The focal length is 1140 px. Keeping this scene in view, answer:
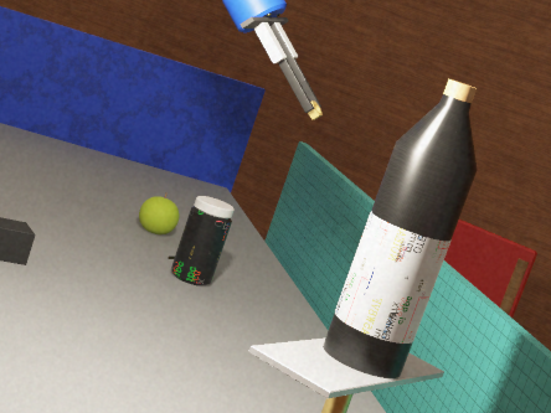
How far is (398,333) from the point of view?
1.174 m

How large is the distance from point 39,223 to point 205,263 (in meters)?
0.271

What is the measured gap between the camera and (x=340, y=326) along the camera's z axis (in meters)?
1.189

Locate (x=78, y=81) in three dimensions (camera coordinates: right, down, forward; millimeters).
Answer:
(-421, -268, 2415)

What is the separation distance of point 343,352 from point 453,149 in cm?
23.9

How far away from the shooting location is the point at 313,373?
3.674 ft

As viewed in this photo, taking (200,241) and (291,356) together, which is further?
(200,241)

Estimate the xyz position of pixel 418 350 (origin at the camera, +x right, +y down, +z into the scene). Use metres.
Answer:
(0.213, 0.214, 1.702)

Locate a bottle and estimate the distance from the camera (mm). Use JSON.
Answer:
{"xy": [406, 239], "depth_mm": 1151}

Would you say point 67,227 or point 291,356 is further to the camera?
point 67,227

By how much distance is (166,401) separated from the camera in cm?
123.2

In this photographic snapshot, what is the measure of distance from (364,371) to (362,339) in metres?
0.034

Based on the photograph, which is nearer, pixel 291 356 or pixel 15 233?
pixel 291 356

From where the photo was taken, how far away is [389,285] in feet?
3.807

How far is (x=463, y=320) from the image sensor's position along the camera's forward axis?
1.593 meters

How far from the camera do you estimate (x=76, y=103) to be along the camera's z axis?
2.426 metres

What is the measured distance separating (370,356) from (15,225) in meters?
0.582

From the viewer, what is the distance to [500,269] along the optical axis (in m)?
2.836

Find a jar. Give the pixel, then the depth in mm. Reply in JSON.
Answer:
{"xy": [202, 241], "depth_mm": 1682}
